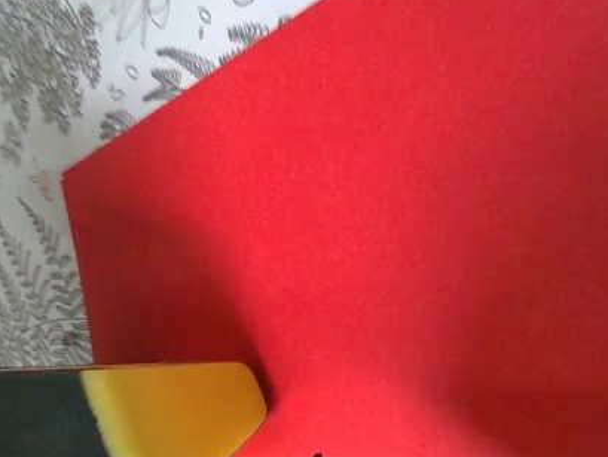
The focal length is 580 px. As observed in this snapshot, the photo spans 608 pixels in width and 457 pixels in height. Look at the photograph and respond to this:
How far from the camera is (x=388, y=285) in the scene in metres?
0.11

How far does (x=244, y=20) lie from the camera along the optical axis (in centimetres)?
12.8

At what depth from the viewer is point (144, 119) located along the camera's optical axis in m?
0.16

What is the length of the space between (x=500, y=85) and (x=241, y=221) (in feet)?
0.22

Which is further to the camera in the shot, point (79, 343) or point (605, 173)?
point (79, 343)

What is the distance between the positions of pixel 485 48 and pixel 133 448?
97mm

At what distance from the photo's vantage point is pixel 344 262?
11.7cm

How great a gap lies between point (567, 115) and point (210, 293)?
0.314ft

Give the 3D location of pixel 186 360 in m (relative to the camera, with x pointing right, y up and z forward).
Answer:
(-0.033, -0.037, 0.161)

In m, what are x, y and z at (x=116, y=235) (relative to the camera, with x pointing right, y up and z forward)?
(-0.057, -0.002, 0.178)

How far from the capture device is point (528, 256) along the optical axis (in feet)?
0.30

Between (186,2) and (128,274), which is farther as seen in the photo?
(128,274)

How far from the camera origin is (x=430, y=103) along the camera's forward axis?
99 millimetres

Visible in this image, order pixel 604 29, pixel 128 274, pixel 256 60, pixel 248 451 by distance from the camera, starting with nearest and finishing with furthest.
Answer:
pixel 604 29
pixel 256 60
pixel 248 451
pixel 128 274

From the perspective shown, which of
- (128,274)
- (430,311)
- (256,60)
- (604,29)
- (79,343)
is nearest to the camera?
(604,29)

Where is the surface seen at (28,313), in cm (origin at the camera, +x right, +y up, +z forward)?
(-11.5, -3.6, 24.1)

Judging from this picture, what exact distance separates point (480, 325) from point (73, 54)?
0.487 ft

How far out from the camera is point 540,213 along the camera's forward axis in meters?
0.09

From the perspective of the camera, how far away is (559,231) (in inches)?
3.42

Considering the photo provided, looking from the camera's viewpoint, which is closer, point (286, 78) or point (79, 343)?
point (286, 78)

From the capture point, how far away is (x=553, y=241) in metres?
0.09

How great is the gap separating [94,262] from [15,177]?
65 millimetres
